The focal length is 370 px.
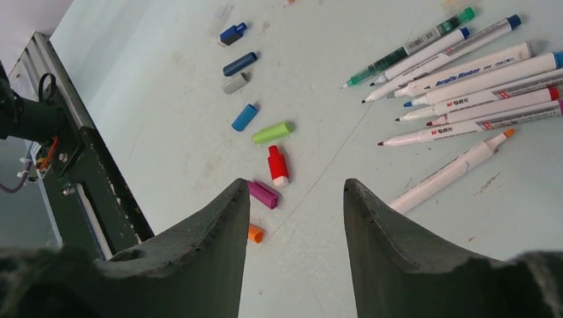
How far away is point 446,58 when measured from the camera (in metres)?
0.279

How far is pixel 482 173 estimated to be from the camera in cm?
25.6

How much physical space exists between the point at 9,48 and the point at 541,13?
3.083 feet

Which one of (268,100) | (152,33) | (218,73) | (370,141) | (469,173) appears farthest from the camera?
(152,33)

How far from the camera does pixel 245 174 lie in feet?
1.247

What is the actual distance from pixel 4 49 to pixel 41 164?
36.3 cm

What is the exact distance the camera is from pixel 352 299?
0.954ft

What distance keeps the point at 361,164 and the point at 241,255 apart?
0.656ft

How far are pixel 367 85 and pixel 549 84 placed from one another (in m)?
0.136

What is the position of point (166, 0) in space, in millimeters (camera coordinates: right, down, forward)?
(-169, -234, 538)

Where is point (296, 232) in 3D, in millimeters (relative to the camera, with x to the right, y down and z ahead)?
(14, 66, 332)

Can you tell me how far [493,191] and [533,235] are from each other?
0.036 meters

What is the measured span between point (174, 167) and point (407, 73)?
0.939 feet

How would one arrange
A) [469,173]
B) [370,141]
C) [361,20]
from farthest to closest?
[361,20] → [370,141] → [469,173]

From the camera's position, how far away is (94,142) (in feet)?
1.820

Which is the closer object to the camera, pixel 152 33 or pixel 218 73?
pixel 218 73

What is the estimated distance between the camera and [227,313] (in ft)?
0.351

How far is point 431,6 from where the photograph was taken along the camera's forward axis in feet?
0.997

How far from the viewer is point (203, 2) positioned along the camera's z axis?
48.6 centimetres

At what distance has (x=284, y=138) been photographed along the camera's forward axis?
36.2 centimetres

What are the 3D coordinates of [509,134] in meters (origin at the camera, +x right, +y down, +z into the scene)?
(0.158, -0.017, 0.247)

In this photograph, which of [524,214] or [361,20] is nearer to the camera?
[524,214]

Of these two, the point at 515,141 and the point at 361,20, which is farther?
the point at 361,20
